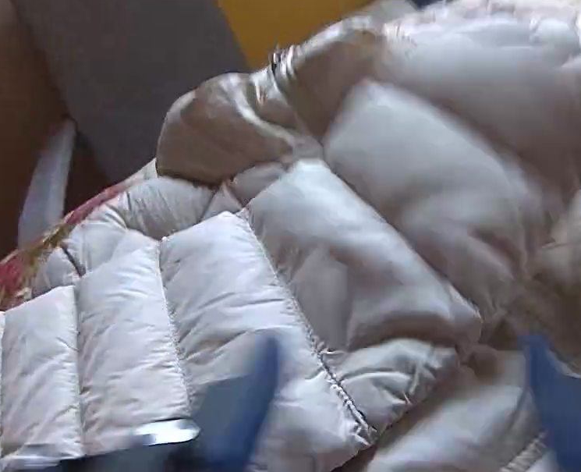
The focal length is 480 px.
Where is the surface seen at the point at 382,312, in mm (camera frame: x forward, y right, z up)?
(133, 26, -22)

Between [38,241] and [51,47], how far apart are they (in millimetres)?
723

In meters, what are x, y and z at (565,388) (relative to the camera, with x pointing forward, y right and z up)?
(0.087, 0.057, -0.034)

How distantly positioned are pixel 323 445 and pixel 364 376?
2.2cm

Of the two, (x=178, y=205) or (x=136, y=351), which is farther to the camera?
(x=178, y=205)

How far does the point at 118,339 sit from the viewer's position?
171 mm

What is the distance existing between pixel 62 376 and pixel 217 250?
0.263 feet

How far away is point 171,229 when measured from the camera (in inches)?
10.13

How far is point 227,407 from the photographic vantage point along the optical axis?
94 millimetres

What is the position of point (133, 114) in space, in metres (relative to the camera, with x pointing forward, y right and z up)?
(0.998, -0.355, 0.257)

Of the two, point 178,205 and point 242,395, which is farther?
point 178,205

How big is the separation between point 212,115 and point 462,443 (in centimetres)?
22.3

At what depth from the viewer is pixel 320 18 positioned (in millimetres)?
991

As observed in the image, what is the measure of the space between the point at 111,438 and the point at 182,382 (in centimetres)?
3.2

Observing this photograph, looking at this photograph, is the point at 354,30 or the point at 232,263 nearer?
the point at 232,263

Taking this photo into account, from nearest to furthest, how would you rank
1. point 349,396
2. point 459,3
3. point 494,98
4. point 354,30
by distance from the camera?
point 349,396
point 494,98
point 354,30
point 459,3

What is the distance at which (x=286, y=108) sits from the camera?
261 millimetres

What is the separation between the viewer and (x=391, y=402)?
122mm

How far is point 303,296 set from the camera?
15.5cm

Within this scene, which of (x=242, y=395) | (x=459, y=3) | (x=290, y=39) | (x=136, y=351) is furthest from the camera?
(x=290, y=39)

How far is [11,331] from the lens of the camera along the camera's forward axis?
0.622ft

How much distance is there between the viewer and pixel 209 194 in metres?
0.26

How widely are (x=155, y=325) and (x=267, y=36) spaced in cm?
94.2
